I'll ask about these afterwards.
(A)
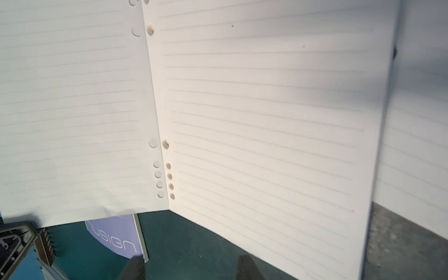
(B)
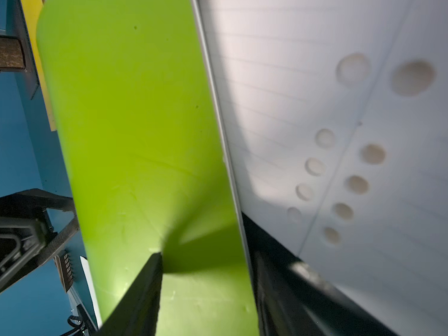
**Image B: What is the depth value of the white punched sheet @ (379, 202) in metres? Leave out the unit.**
0.063

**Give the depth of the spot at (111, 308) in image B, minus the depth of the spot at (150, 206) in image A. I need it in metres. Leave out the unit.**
-0.109

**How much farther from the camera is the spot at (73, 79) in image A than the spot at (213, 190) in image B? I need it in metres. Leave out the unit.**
0.100

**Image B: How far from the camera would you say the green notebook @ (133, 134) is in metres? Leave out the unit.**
0.094

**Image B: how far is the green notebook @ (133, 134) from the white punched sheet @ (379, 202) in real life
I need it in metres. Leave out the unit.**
0.098

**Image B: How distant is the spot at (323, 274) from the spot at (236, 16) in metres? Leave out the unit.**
0.094

